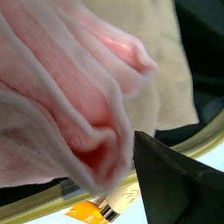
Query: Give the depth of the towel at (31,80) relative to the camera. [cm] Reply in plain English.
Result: 13.0 cm.
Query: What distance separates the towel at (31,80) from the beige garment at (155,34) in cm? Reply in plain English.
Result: About 10.4 cm apart.
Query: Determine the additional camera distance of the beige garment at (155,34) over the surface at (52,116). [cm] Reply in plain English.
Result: Looks like 5.2 cm.
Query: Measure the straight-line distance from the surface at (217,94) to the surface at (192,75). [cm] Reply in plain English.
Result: They're about 3.0 cm apart.
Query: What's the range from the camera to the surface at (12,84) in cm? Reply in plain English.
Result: Somewhere near 12.8 cm.
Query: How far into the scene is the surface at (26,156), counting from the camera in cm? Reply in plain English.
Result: The depth is 14.5 cm.
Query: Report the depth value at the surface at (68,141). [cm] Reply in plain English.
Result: 14.4 cm or so.
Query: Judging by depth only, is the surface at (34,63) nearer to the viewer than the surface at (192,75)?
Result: Yes
